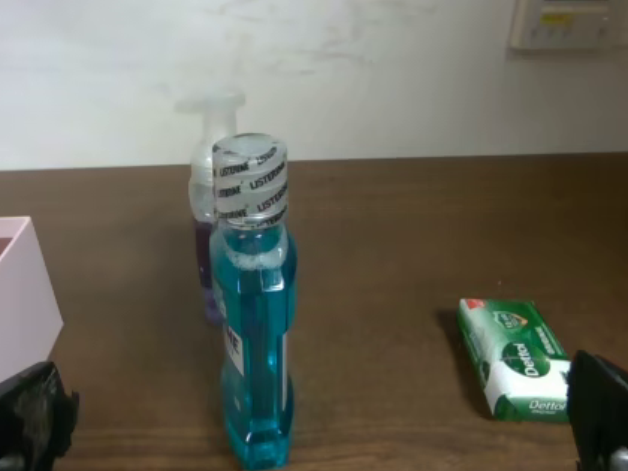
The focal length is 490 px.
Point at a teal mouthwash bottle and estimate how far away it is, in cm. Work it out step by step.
Position in the image: (251, 242)
Endpoints: (218, 304), (295, 298)
Apparent span = √((295 − 218)² + (304 − 298)²) = 77 px
Real span ≈ 3.5 cm
Depth = focal length × real span ÷ apparent span = 490 × 3.5 ÷ 77 = 22.3 cm
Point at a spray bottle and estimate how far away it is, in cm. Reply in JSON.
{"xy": [219, 102], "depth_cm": 59.3}
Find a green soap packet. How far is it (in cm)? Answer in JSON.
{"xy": [521, 361], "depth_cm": 28.9}
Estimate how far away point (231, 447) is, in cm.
27.2
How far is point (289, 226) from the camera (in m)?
0.488
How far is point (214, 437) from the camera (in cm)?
27.8
